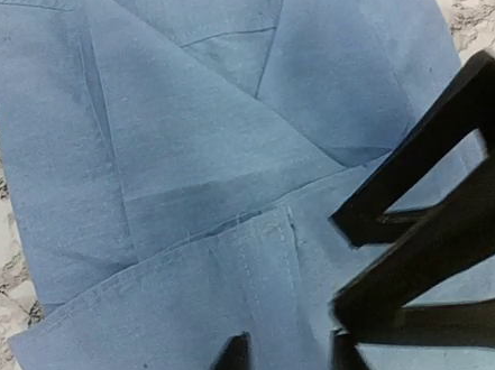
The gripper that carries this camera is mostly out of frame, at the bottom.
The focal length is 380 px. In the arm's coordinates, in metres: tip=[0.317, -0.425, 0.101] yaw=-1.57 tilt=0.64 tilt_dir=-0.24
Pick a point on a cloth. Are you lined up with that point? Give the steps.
Cloth: pixel (214, 55)
Spot straight below the gripper: (266, 306)
Gap right in the picture ≈ -0.024 m
Gap up in the picture ≈ 0.119 m
Picture right, in the arm's axes = (cos(yaw), sin(yaw)) = (cos(-1.57), sin(-1.57)) = (0.001, -1.000)
Picture up, in the arm's axes = (-sin(yaw), cos(yaw)) = (1.000, 0.001)
Move = gap right × picture right + gap up × picture up = -0.024 × (0.001, -1.000) + 0.119 × (1.000, 0.001) = (0.119, 0.024) m
Goal = tip + move = (0.317, -0.425) + (0.119, 0.024) = (0.436, -0.401) m
Length of the move = √(0.119² + 0.024²) = 0.121 m
Lined up (within 0.02 m)? 0.121 ≥ 0.02, so no
